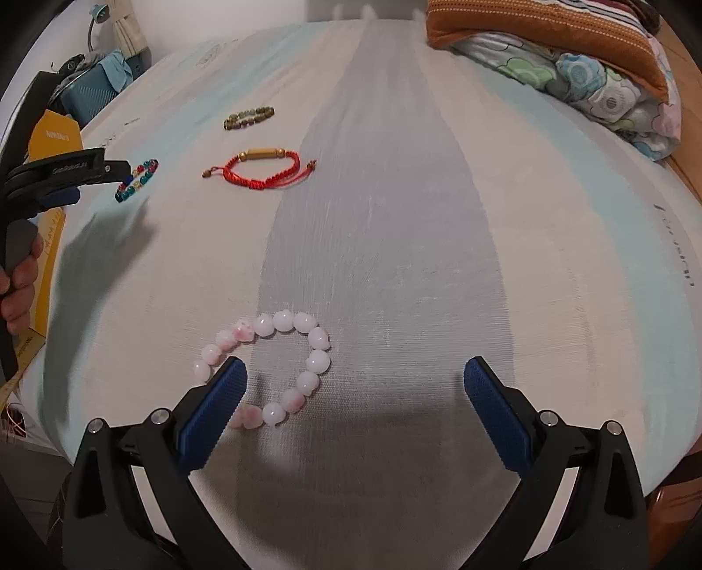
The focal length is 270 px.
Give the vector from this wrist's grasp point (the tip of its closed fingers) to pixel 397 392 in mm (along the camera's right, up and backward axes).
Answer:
(18, -16, 3)

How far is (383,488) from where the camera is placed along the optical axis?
4.07 inches

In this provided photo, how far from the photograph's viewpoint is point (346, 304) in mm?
147

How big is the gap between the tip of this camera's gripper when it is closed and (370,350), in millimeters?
9

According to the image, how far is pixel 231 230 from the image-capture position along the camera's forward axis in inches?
6.78

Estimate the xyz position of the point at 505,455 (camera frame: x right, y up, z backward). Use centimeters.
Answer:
(4.7, -5.4, -6.5)

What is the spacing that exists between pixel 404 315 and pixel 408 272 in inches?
1.09

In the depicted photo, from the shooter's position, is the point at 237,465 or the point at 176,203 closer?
the point at 237,465

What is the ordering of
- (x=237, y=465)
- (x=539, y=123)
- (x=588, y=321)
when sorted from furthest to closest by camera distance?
(x=539, y=123)
(x=588, y=321)
(x=237, y=465)

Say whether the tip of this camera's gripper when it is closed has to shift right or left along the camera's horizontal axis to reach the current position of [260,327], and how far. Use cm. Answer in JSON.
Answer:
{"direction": "left", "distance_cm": 5.3}

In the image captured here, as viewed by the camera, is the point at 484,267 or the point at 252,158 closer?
the point at 484,267

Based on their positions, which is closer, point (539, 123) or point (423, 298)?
point (423, 298)

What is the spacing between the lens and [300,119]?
0.826 feet

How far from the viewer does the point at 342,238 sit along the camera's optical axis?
0.17 m

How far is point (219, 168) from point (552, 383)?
0.30 metres

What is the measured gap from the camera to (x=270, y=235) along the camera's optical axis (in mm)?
169

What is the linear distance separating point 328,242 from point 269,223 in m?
0.04

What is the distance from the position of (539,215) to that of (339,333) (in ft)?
0.60

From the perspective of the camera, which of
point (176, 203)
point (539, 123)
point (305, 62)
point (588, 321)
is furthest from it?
point (305, 62)

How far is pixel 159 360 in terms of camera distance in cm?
13.0

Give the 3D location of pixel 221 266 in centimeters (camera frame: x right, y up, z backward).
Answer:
(-8.9, 1.3, -15.9)

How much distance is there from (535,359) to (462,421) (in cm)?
5.8

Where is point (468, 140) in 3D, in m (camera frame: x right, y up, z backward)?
(0.113, 0.150, -0.232)

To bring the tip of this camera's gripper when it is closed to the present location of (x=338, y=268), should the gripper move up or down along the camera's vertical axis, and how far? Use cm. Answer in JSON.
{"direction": "up", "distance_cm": 4.7}

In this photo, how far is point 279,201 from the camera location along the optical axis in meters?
0.18

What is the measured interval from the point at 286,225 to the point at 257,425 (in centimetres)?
12.4

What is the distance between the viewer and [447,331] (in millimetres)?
140
